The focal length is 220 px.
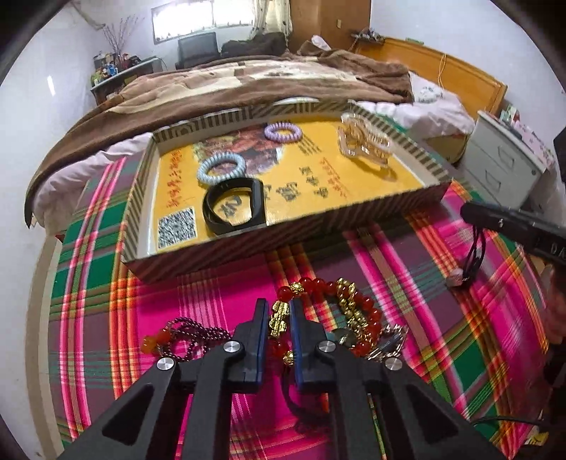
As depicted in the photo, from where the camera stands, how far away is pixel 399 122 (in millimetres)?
552

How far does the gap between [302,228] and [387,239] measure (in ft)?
0.267

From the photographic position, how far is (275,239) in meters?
0.155

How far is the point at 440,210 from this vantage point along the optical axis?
0.199 m

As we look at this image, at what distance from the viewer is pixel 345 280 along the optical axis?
0.485 feet

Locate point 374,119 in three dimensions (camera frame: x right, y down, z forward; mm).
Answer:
(144, -197, 269)

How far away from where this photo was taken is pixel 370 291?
14.8 cm

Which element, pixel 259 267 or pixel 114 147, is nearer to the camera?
pixel 259 267

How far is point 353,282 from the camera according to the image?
5.98 inches

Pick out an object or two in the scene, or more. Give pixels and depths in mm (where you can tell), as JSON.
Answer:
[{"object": "tray", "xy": [318, 230], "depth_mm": 163}, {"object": "blown-out window", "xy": [184, 21]}, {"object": "plaid cloth", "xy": [442, 301], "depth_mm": 139}, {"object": "red-and-gold bead bracelet", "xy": [339, 311]}, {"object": "black bangle", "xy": [233, 205]}]

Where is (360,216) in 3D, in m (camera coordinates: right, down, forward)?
(0.064, -0.026, 0.166)

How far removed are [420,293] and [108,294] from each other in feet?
0.854

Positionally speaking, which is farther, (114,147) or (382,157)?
(114,147)

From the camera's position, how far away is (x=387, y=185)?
8.42 inches

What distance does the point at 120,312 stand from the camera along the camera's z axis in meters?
0.134

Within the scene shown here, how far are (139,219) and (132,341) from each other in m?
0.105

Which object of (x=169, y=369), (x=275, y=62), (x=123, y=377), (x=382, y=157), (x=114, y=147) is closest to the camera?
(x=169, y=369)

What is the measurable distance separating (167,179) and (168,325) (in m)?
0.174
